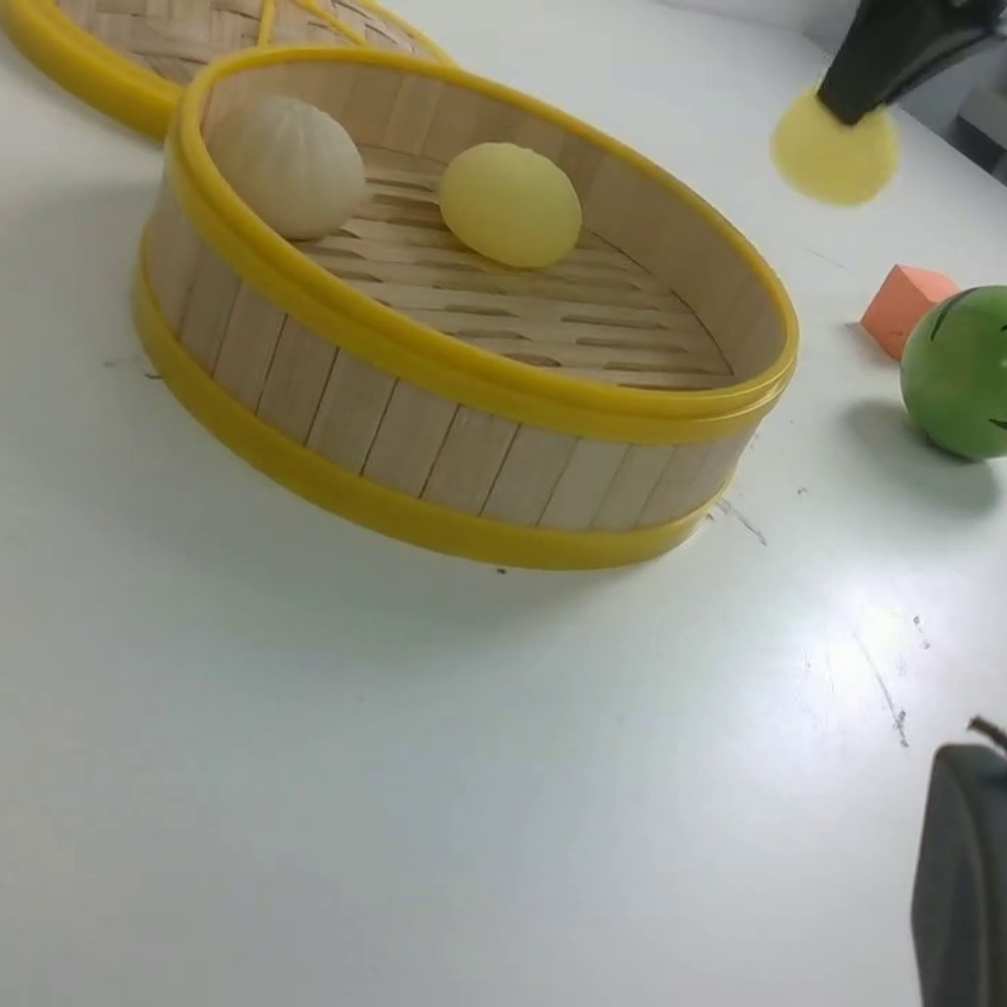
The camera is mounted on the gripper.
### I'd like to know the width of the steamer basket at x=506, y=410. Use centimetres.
19.9 centimetres.

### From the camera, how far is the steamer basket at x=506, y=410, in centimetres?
35.4 centimetres.

